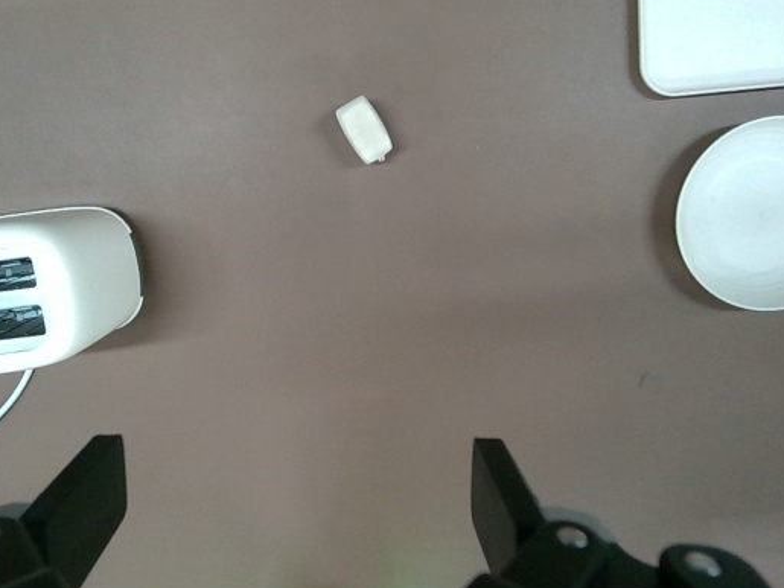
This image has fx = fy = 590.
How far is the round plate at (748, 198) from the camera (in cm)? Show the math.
Real span ≈ 19.1 cm
Edges: (746, 124), (746, 308)
Apparent span = 308 − 124 = 184 px
Depth = focal length × real span ÷ apparent span = 590 × 19.1 ÷ 184 = 61.2 cm
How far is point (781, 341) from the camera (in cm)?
63.6
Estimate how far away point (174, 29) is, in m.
0.613
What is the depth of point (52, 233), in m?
0.497
